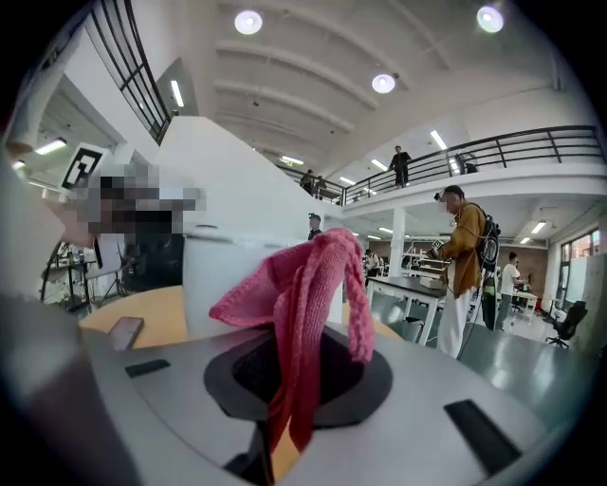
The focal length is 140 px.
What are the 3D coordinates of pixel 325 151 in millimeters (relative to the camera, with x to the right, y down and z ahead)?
(933, -3819, 5125)

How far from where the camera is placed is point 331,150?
16.794 ft

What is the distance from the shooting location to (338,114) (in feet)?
12.025

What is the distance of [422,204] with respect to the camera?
8.321 feet

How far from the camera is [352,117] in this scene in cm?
367.5

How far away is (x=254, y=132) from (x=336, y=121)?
2.958 m

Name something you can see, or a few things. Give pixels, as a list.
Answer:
- kettle (223, 275)

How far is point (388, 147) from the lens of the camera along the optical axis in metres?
3.575

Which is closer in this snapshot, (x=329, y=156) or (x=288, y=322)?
(x=288, y=322)

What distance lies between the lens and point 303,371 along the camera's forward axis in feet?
0.229

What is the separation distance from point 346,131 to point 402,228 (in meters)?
3.874

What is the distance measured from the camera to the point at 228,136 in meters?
2.100

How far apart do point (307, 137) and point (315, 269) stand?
6048mm

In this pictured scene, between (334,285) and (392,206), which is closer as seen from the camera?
(334,285)

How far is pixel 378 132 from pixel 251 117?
4143mm

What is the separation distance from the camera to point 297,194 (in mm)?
2685

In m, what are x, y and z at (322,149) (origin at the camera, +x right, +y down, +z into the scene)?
(0.809, -3.850, 5.049)

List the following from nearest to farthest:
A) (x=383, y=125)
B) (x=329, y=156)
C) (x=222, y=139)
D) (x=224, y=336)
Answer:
(x=224, y=336), (x=222, y=139), (x=383, y=125), (x=329, y=156)
